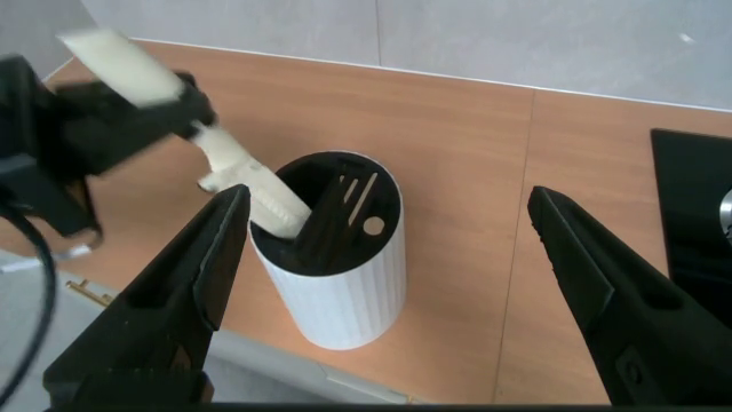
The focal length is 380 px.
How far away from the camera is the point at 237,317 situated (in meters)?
0.517

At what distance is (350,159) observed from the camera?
1.256 ft

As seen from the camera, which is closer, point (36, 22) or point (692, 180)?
point (692, 180)

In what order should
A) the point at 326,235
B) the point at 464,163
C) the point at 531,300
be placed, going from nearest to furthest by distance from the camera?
1. the point at 326,235
2. the point at 531,300
3. the point at 464,163

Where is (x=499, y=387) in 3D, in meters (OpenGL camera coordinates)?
(0.160, -0.213, -0.434)

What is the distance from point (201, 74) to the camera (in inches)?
35.55

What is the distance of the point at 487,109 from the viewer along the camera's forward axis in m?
0.708

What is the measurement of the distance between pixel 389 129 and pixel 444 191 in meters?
0.189

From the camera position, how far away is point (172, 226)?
0.637 meters

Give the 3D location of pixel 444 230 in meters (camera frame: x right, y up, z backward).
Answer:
(0.125, -0.038, -0.576)

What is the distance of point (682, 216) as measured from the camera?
1.804ft

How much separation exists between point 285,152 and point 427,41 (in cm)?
35.0

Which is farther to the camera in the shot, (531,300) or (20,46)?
(20,46)

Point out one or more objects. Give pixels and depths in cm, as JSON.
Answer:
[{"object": "holder", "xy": [342, 285], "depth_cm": 34.0}]

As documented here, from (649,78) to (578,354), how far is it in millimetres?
500

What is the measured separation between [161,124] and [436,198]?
0.444m

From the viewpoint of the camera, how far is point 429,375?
0.449 m

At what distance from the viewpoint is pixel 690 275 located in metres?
0.502
